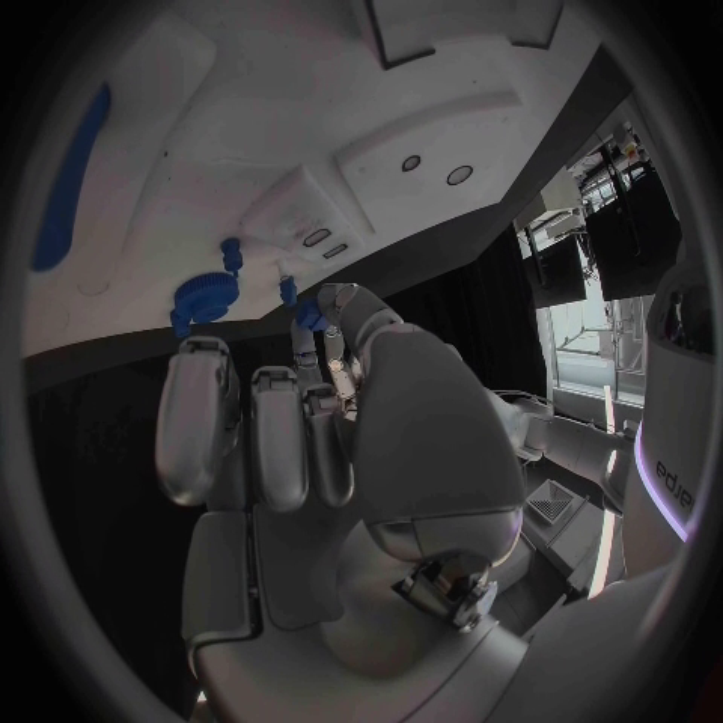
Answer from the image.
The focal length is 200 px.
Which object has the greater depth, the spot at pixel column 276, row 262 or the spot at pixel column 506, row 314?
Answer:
The spot at pixel column 506, row 314
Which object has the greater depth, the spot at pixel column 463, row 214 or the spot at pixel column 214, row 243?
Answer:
The spot at pixel column 463, row 214
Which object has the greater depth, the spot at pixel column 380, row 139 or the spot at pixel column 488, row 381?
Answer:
The spot at pixel column 488, row 381
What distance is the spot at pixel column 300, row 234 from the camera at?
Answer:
13.6 cm
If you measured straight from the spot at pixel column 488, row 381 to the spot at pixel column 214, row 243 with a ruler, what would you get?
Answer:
146.4 cm
